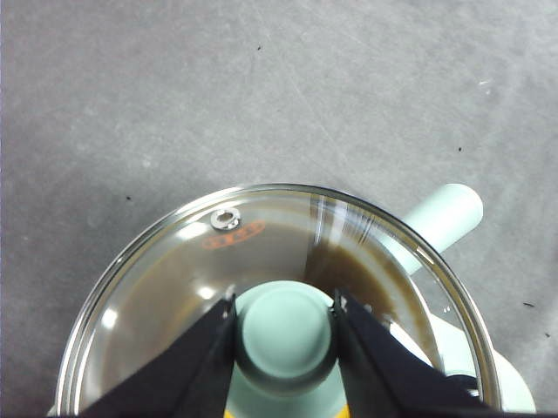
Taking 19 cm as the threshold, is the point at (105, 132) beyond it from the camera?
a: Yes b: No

a

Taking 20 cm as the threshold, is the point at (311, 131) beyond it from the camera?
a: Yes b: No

a

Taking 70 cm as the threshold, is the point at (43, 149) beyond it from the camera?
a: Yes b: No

b

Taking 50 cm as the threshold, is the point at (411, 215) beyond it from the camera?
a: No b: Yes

a

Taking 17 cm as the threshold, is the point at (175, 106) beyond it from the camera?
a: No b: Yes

b

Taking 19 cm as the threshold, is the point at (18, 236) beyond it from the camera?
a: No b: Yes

b

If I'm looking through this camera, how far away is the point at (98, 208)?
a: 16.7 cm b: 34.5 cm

b

